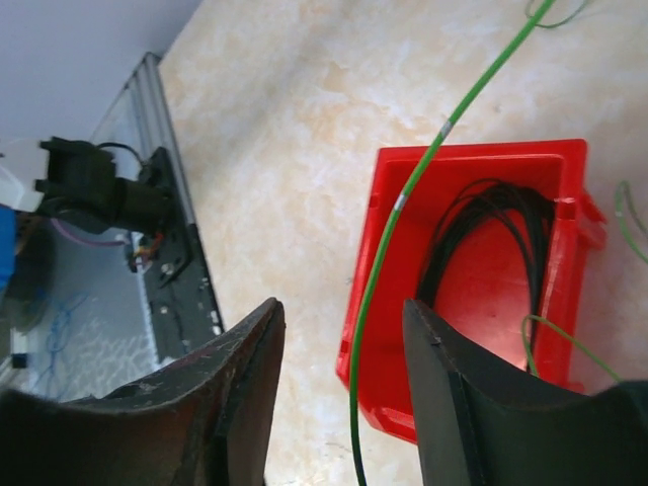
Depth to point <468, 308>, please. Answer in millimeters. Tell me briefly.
Somewhere near 290 mm.
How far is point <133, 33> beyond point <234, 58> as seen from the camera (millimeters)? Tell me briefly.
My estimate is 149 mm.
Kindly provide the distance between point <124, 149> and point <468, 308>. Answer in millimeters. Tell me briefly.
~630 mm
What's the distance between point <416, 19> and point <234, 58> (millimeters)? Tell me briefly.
They're about 269 mm apart.
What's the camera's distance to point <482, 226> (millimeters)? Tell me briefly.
Somewhere near 293 mm.
